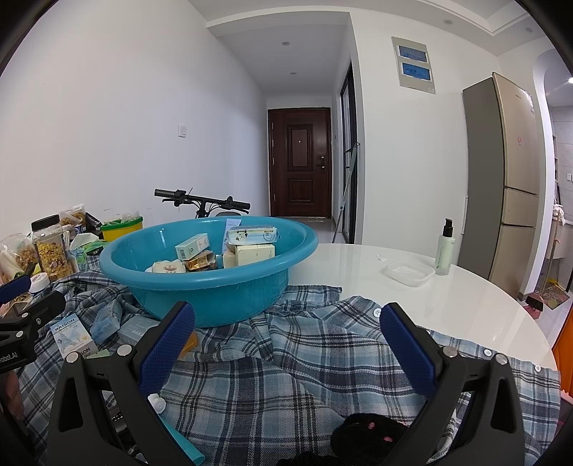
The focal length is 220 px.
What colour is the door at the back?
Dark brown
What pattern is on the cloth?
The cloth has a plaid pattern of crossing light and dark lines.
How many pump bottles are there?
One
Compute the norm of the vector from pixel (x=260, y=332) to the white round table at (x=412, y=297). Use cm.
about 23.7 centimeters
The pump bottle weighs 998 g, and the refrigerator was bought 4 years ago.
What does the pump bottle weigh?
998 g
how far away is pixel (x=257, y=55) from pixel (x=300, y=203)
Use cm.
about 280.5 centimeters
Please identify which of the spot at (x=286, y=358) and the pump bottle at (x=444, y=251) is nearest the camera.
the spot at (x=286, y=358)
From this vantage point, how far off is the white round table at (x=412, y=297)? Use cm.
about 30.0 centimeters
